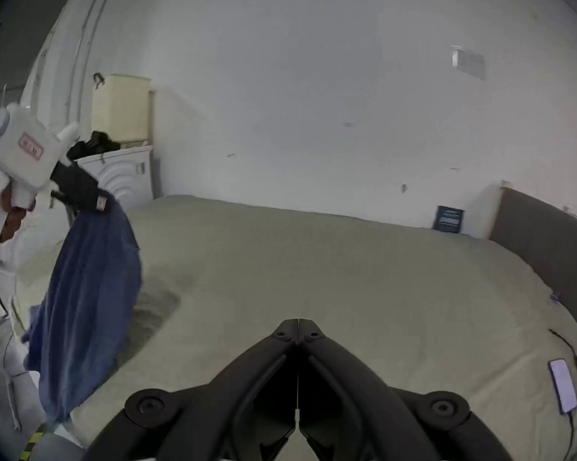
The camera sees the surface at (x=470, y=306) at a depth of 39.1 centimeters.
The camera is separated from the surface at (x=246, y=115) by 105.9 centimeters.
In this image, the depth of the surface at (x=433, y=113) is roughly 78.5 centimeters.
